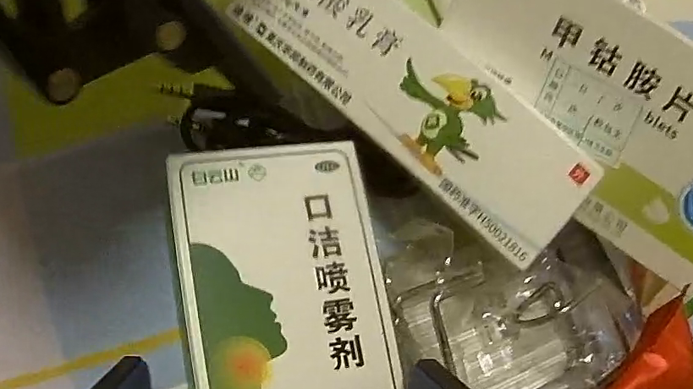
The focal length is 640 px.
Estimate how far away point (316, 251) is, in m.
0.159
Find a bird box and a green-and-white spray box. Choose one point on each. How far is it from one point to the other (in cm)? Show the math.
Bird box: at (415, 109), depth ≈ 16.9 cm
Green-and-white spray box: at (297, 337), depth ≈ 15.1 cm
Difference in the image plane ≈ 6.7 cm
Depth difference = 16.9 − 15.1 = 1.8 cm
Total distance = √(difference in the image plane² + depth difference²) = √(6.7² + 1.8²) = 6.9 cm
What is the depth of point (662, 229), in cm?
16.5
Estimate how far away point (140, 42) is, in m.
0.137
